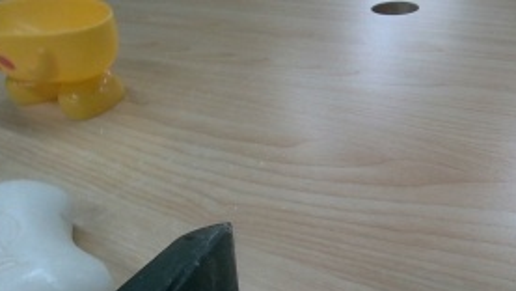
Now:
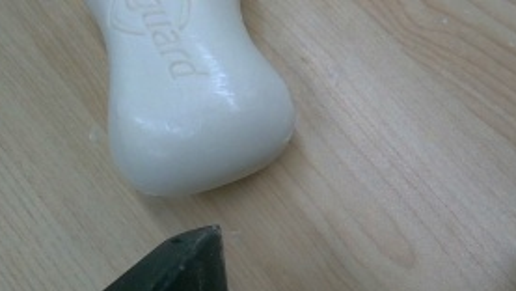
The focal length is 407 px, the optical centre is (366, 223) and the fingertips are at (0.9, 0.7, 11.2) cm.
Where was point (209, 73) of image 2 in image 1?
[33, 264]
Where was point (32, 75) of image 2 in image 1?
out of view
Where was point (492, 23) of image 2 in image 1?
[268, 200]
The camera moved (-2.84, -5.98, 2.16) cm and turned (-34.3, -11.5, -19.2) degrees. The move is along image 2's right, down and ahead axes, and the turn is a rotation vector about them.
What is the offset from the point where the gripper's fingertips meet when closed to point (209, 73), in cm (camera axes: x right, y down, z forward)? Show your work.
Same point in image 1: (33, 264)
Lens distortion: small
Without the rotation = (33, 264) rotated by (34.3, 11.5, 19.2) degrees = (148, -96)
Disparity in y = -96 - 73 = -169 px
Pixels from centre = -96 - 223 = -319 px
Depth = (focal length * move down - pixels from centre * move ahead) / disparity = (407 * (-5.98) - (-319) * 2.16) / (-169) = (-2433.86 - (-689.04)) / (-169) = -1744.82 / (-169) = 10.3 cm
Right of the camera = (x - centre x) * depth / focal length = (209 - 366) * 10.3 / 407 = -4.0 cm
Down from the camera = (y - centre y) * depth / focal length = (73 - 223) * 10.3 / 407 = -3.8 cm
From the fingertips = (right, down, depth) - fingertips = (-4.0, -3.8, 10.3) - (0.9, 0.7, 11.2) = (-4.9, -4.5, -0.9) cm
Is that point where the fingertips would close? no
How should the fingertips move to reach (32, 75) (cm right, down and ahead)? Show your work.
Same point in image 1: out of view, so can't triangulate
Depth ~ 14.0 cm
Right of the camera = (x - centre x) * depth / focal length = (32 - 366) * 14.0 / 407 = -11.5 cm
Down from the camera = (y - centre y) * depth / focal length = (75 - 223) * 14.0 / 407 = -5.1 cm
From the fingertips = (right, down, depth) - fingertips = (-11.5, -5.1, 14.0) - (0.9, 0.7, 11.2) = (-12.4, -5.8, 2.8) cm
Is that point where the fingertips would close? no
